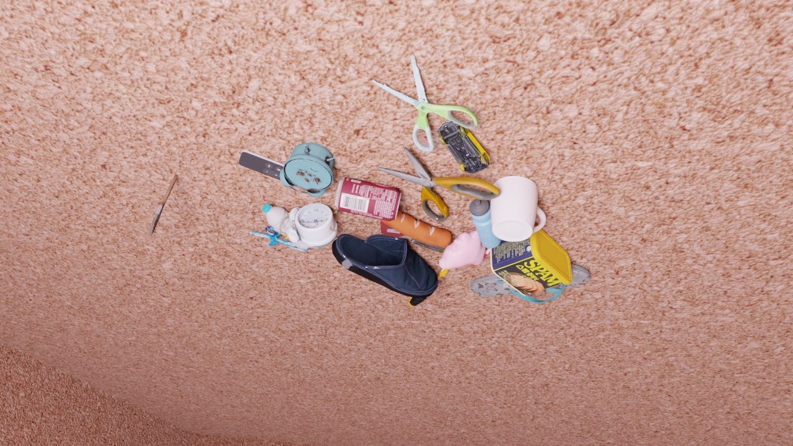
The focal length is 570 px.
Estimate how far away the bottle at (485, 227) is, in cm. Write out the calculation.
Edges: (476, 199), (491, 248)
Physical size across the line of sight ~ 9.7 cm
Size in the image = sqrt((491 - 476)**2 + (248 - 199)**2) = 51 px
Depth = focal length * physical size / size in the image = 570 * 9.7 / 51 = 108.4 cm
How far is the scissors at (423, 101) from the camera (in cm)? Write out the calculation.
Edges: (412, 55), (461, 125)
Physical size across the line of sight ~ 12.9 cm
Size in the image = sqrt((461 - 412)**2 + (125 - 55)**2) = 85 px
Depth = focal length * physical size / size in the image = 570 * 12.9 / 85 = 86.5 cm
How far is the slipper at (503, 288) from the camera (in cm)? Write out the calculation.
Edges: (471, 289), (589, 273)
Physical size across the line of sight ~ 25.8 cm
Size in the image = sqrt((589 - 471)**2 + (289 - 273)**2) = 119 px
Depth = focal length * physical size / size in the image = 570 * 25.8 / 119 = 123.6 cm
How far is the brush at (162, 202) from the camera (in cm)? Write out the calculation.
Edges: (175, 174), (148, 234)
Physical size across the line of sight ~ 12.7 cm
Size in the image = sqrt((175 - 148)**2 + (234 - 174)**2) = 66 px
Depth = focal length * physical size / size in the image = 570 * 12.7 / 66 = 109.7 cm
